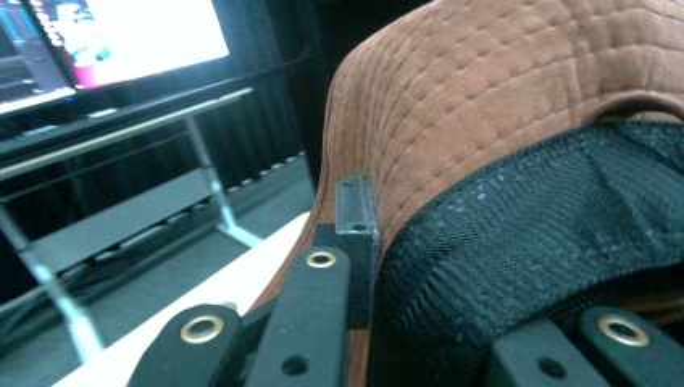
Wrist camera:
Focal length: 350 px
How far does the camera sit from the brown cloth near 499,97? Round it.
Depth: 3 inches.
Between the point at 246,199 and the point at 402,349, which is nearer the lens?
The point at 402,349 is the nearer one.
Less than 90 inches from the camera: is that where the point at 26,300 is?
yes
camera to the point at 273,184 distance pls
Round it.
Estimated at 94 inches.
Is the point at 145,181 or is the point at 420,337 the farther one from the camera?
The point at 145,181.
